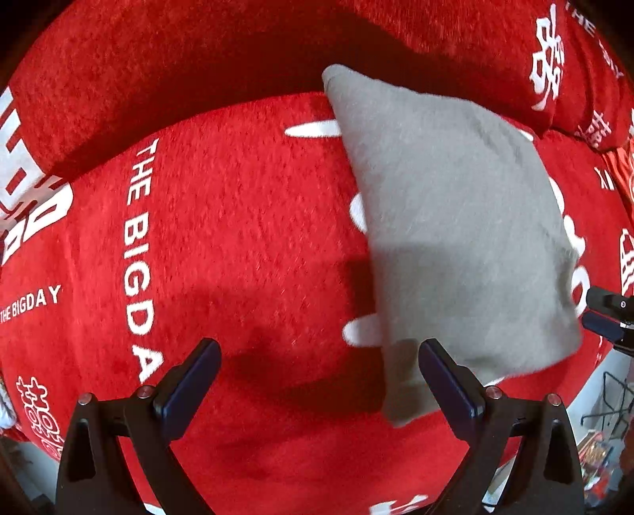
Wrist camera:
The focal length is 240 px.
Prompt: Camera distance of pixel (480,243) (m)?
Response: about 0.13 m

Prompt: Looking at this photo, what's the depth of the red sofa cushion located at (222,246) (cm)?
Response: about 18 cm

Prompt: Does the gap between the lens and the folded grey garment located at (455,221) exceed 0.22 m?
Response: no

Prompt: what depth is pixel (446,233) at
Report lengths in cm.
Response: about 14 cm

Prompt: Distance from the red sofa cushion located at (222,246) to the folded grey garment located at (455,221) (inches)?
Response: about 7 in

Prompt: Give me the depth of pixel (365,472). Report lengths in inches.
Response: about 6 in

